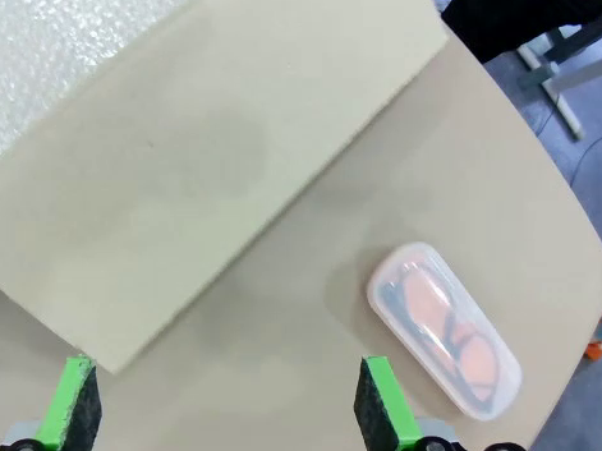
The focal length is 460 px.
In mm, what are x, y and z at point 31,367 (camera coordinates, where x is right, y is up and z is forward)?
(-171, -89, 249)

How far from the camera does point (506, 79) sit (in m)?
1.638

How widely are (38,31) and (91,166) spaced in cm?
14.3

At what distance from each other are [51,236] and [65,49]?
0.146 m

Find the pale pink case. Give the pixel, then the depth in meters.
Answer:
[442, 328], 0.350 meters

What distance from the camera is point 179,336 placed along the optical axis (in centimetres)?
28.3

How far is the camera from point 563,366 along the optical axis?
1.317 ft

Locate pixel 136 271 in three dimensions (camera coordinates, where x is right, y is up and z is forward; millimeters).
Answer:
(-85, -23, 228)

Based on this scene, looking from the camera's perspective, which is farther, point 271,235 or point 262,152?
point 271,235

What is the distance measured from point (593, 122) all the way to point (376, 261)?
2057 millimetres

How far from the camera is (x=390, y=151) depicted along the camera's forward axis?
34.8 cm

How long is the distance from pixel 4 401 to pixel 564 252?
494 mm

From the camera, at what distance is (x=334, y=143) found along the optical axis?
0.943ft

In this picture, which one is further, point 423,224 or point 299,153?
point 423,224

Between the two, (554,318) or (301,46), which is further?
(554,318)

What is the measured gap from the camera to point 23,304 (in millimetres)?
193

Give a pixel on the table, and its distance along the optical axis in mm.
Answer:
[272, 318], 305 mm

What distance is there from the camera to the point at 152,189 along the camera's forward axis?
0.725ft

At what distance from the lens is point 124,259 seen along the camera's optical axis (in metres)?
0.222
